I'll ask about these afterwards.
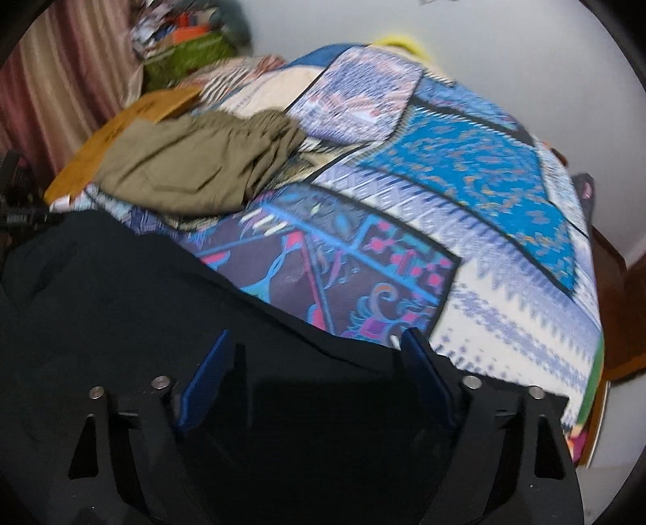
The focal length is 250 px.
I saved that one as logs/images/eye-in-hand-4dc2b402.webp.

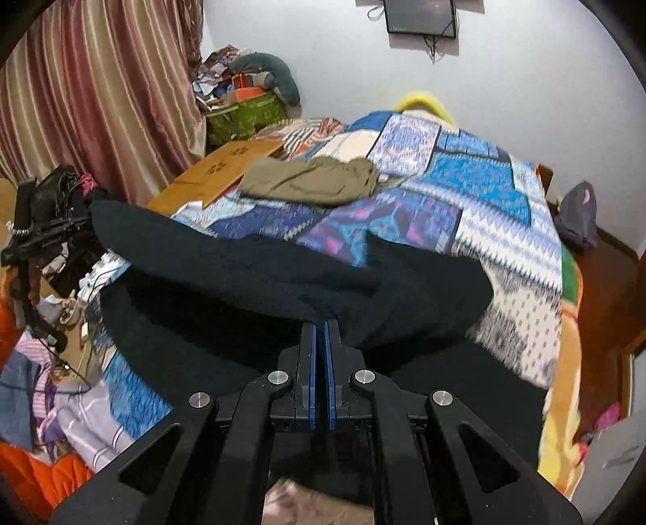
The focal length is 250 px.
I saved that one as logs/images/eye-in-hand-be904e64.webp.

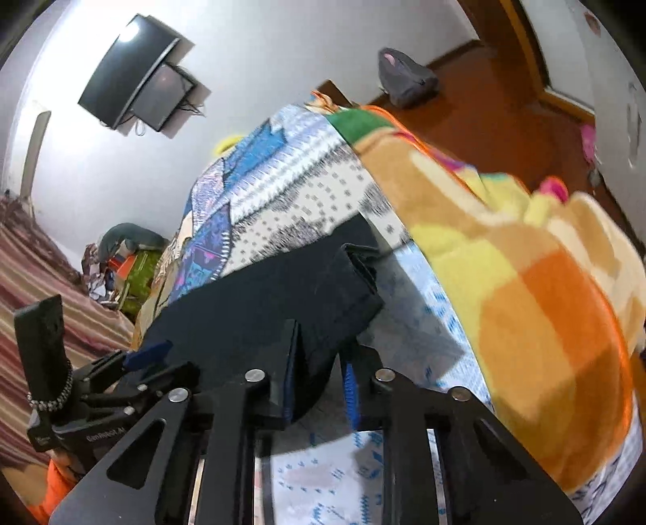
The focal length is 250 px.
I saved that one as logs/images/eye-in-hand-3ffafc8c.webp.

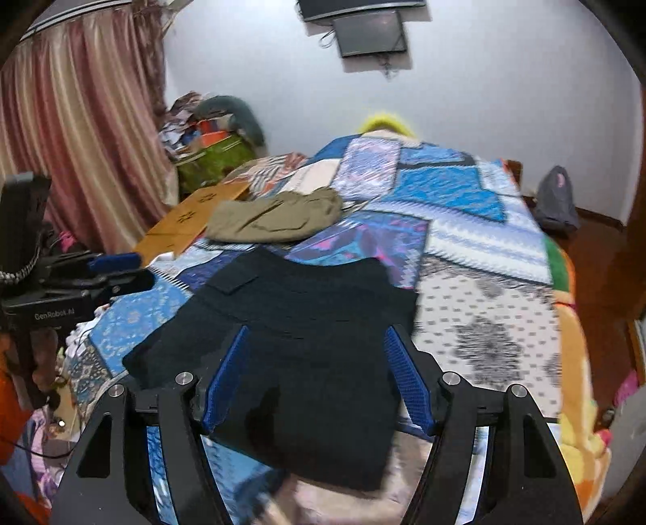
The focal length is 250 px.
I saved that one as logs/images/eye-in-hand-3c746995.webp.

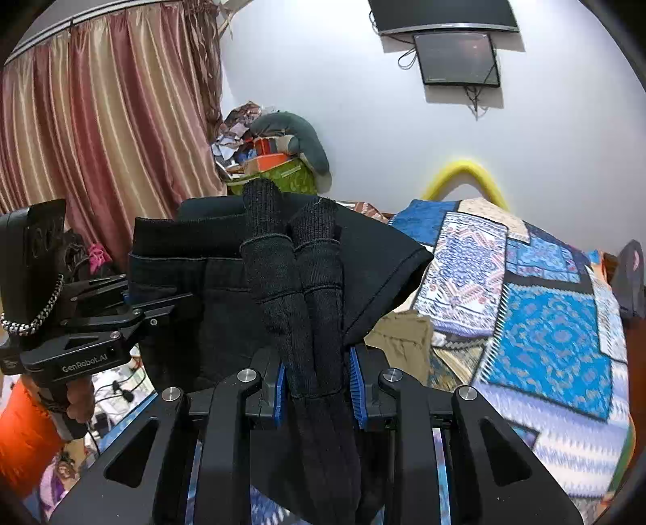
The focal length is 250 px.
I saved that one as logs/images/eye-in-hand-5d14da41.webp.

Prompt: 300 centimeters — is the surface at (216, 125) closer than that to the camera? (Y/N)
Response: Y

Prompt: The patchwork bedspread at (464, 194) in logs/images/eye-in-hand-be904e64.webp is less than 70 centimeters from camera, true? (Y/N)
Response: Y

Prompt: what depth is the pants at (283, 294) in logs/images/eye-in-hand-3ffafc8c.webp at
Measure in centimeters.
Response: 20.4 centimeters

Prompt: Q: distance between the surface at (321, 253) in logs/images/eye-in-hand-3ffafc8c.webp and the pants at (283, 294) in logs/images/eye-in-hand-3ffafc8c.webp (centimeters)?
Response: 4.9 centimeters

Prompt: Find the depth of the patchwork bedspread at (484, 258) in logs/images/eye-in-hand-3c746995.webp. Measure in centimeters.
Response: 32.0 centimeters

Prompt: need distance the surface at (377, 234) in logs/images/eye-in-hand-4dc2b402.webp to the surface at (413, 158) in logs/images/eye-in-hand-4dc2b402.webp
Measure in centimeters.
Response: 14.5 centimeters

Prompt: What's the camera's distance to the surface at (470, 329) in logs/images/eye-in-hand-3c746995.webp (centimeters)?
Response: 24.3 centimeters

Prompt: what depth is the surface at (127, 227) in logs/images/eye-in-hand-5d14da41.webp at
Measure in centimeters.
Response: 119.7 centimeters

